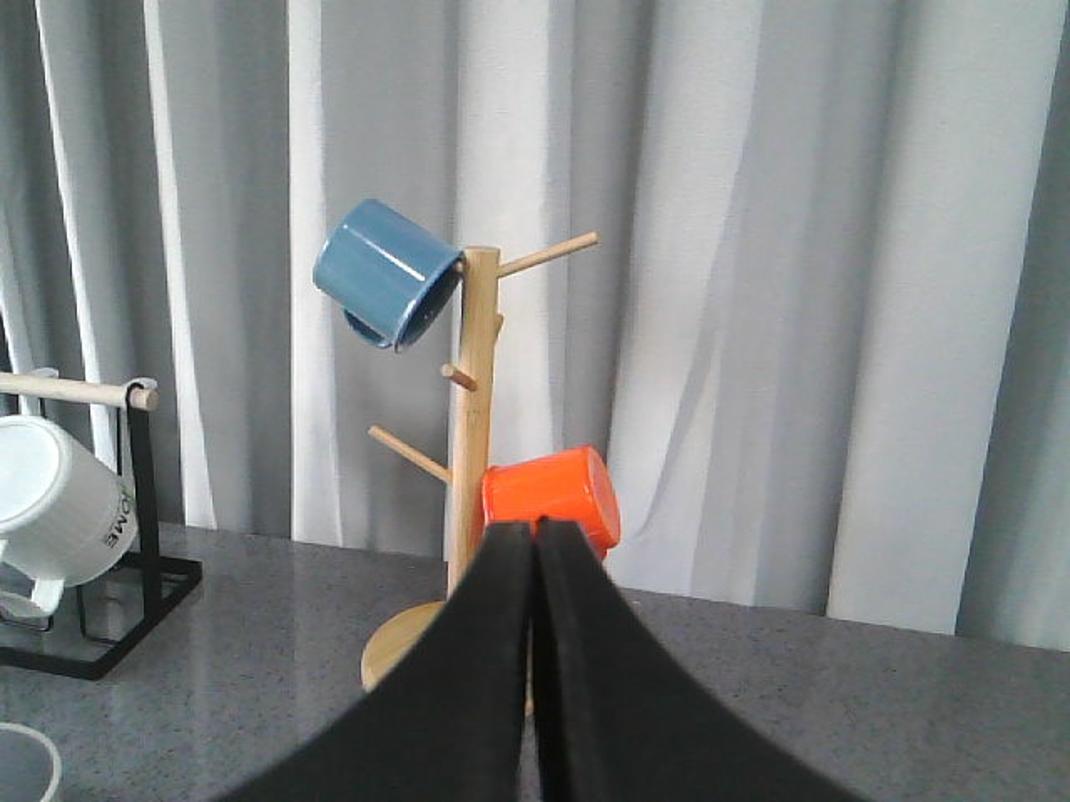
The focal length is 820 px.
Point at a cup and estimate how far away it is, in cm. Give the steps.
Location: (385, 268)
Endpoints: (329, 238), (438, 312)
Apparent size = sqrt((438 - 329)^2 + (312 - 238)^2) = 132 px
Real size ≈ 7.9 cm
Distance = focal length * real size / apparent size = 820 * 7.9 / 132 = 49.1 cm
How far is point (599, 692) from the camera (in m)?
0.07
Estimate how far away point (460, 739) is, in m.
0.06
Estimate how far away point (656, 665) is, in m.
0.08
